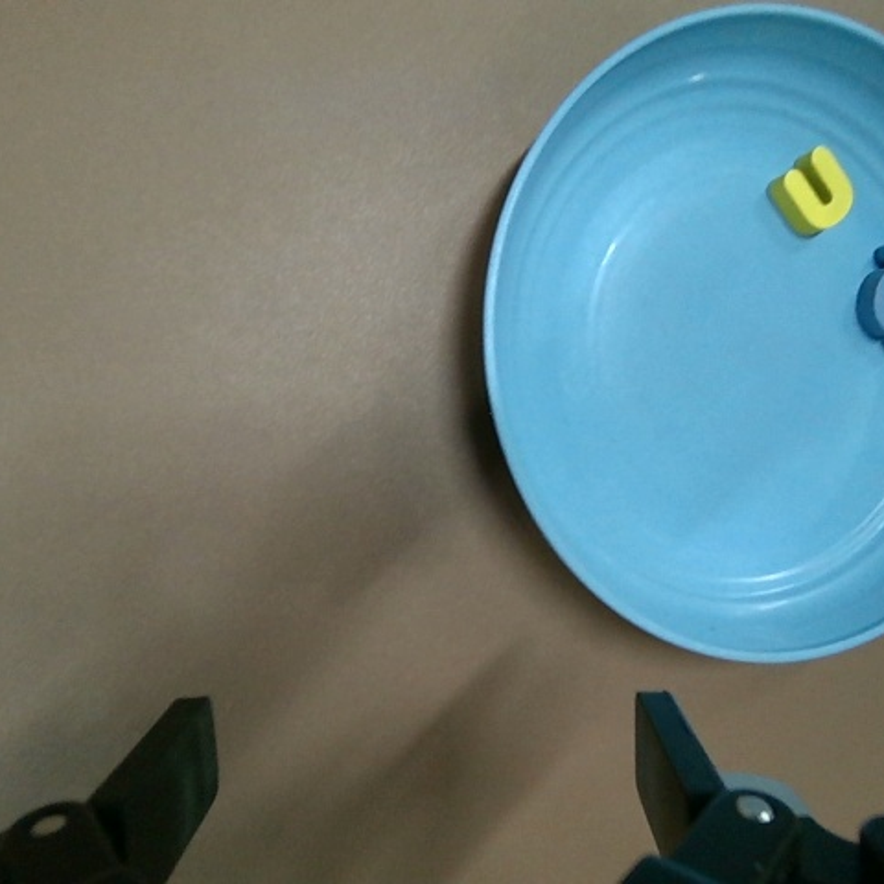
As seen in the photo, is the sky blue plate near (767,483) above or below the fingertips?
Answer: above
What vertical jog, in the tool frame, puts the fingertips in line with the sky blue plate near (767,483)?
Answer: up by 0.039 m
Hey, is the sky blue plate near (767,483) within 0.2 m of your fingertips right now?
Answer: yes
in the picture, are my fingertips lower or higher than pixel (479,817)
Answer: higher
